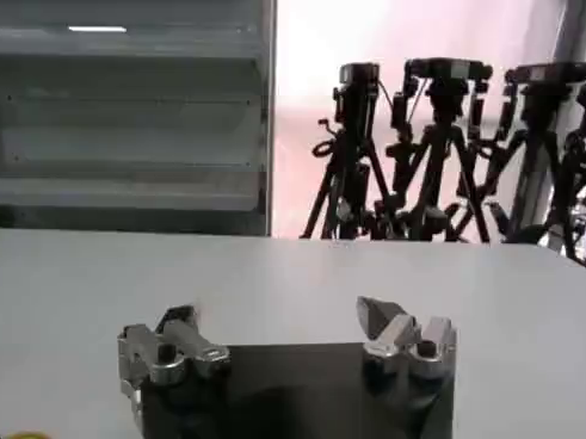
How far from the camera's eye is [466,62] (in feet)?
3.589

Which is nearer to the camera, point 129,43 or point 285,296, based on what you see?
point 285,296

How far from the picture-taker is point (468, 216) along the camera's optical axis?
134.5cm

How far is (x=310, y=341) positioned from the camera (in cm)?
32.4

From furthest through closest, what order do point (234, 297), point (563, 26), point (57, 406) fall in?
point (563, 26)
point (234, 297)
point (57, 406)

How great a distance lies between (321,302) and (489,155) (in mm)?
1119

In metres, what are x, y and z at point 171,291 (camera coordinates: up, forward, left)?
(-0.073, 0.394, 0.124)

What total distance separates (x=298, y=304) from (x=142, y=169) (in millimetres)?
997

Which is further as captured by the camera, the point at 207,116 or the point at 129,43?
the point at 207,116

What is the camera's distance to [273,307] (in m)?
0.374

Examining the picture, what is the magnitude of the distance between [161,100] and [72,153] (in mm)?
359

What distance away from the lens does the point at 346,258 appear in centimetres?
49.5

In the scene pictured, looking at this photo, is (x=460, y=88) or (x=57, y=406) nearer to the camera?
(x=57, y=406)

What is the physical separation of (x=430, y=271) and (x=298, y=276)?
0.515 ft

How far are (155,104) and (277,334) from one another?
112.7 cm

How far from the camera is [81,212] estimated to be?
51.83 inches

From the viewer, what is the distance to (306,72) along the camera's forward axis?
4.607ft

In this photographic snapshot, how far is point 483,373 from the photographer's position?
29.7 centimetres

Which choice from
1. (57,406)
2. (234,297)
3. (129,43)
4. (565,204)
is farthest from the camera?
(565,204)

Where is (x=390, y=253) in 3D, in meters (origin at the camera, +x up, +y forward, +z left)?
(-0.044, 0.519, -0.126)

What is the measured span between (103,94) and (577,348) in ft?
4.417

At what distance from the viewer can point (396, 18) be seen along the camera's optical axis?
4.757 ft

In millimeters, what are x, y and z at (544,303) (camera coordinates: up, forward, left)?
(-85, 405, -253)
